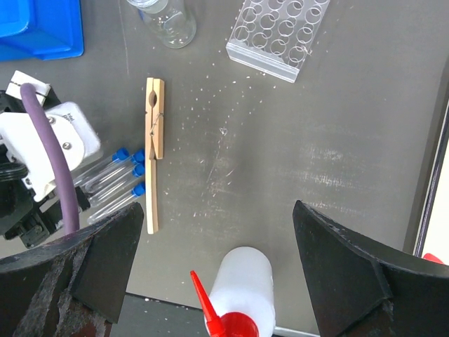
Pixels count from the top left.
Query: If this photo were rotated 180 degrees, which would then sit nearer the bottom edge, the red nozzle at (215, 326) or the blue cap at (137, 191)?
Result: The blue cap.
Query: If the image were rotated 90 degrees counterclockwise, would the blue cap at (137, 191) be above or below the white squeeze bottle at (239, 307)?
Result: Below.
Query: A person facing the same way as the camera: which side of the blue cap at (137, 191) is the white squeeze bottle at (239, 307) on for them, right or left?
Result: Right.
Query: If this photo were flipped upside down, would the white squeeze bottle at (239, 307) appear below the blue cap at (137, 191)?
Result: No.
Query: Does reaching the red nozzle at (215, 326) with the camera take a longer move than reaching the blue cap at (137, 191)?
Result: No.
